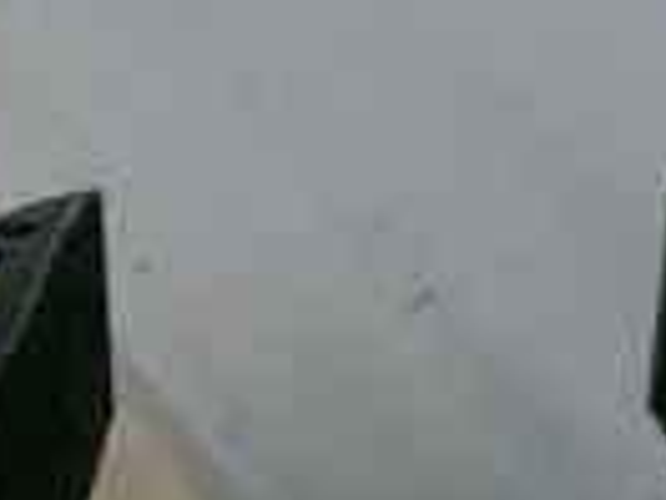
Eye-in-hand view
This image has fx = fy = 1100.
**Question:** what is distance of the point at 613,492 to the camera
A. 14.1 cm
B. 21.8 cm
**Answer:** A.

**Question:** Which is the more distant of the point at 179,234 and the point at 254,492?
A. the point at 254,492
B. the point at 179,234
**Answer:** B.

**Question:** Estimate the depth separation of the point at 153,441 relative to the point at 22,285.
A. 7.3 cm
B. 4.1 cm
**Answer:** A.

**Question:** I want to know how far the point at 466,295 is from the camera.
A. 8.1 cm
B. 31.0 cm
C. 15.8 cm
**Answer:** C.

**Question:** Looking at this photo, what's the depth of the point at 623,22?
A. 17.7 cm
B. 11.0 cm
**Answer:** A.

